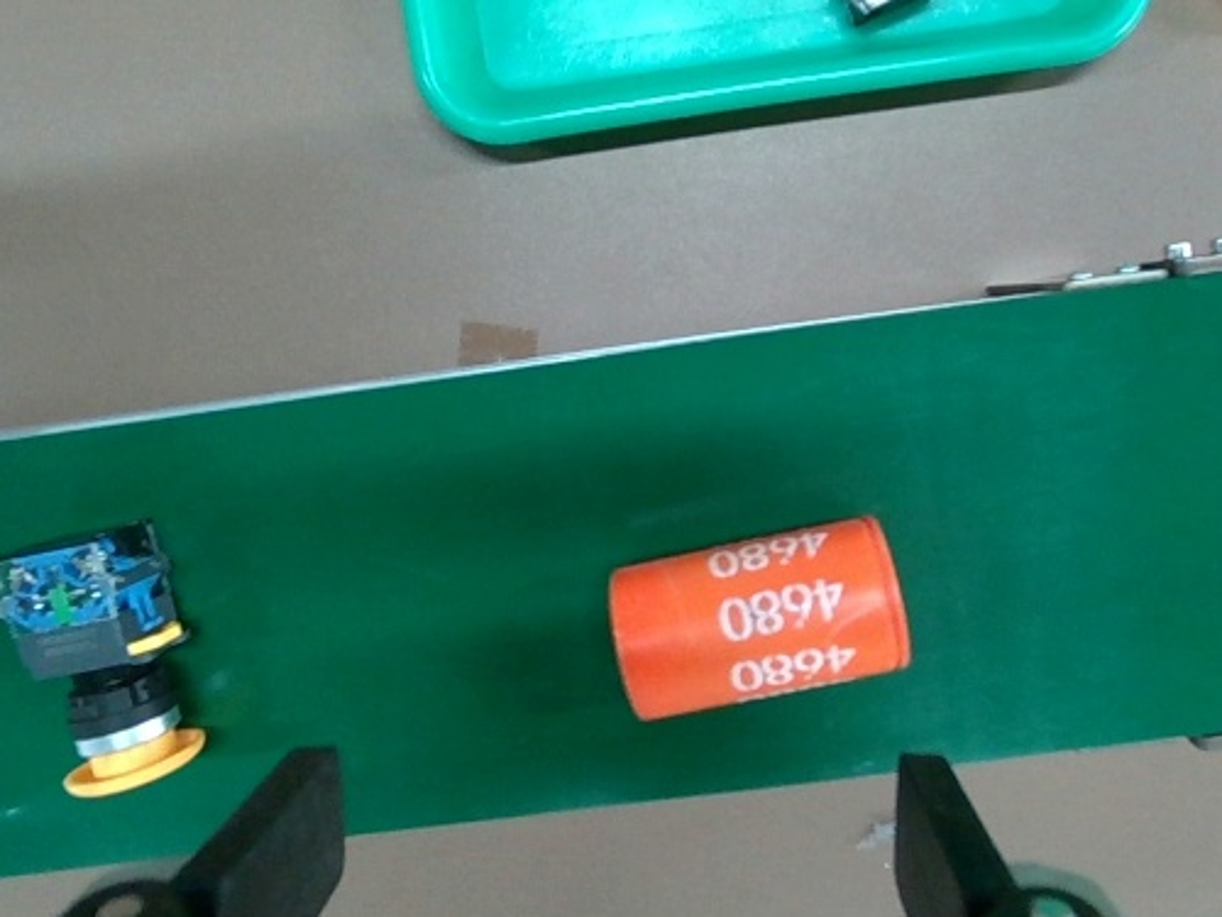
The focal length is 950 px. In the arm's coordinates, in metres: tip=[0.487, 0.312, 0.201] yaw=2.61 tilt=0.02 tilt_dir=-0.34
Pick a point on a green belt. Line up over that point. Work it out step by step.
Green belt: at (1125, 504)
Spot straight below the gripper: (653, 625)
Gap right in the image ~ 0.146 m
Gap up in the image ~ 0.021 m
Image right, in the arm's axes = (cos(yaw), sin(yaw)) = (cos(2.61), sin(2.61)) = (-0.862, 0.507)
Image up, in the arm's axes = (-sin(yaw), cos(yaw)) = (-0.507, -0.862)
Move = gap right * image right + gap up * image up = 0.146 * (-0.862, 0.507) + 0.021 * (-0.507, -0.862) = (-0.136, 0.056) m
Goal = tip + move = (0.487, 0.312) + (-0.136, 0.056) = (0.351, 0.368) m
Distance to move = sqrt((-0.136)**2 + 0.056**2) = 0.147 m
Lined up before the move (within 0.02 m)? 0.147 >= 0.02, so no
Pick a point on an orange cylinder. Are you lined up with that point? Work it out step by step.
Orange cylinder: at (758, 617)
Spot straight below the gripper: (653, 625)
Gap right in the image ~ 0.028 m
Gap up in the image ~ 0.002 m
Image right, in the arm's axes = (cos(yaw), sin(yaw)) = (cos(2.61), sin(2.61)) = (-0.862, 0.507)
Image up, in the arm's axes = (-sin(yaw), cos(yaw)) = (-0.507, -0.862)
Move = gap right * image right + gap up * image up = 0.028 * (-0.862, 0.507) + 0.002 * (-0.507, -0.862) = (-0.025, 0.012) m
Goal = tip + move = (0.487, 0.312) + (-0.025, 0.012) = (0.462, 0.324) m
Distance to move = sqrt((-0.025)**2 + 0.012**2) = 0.028 m
Lined up (within 0.02 m)? 0.028 >= 0.02, so no
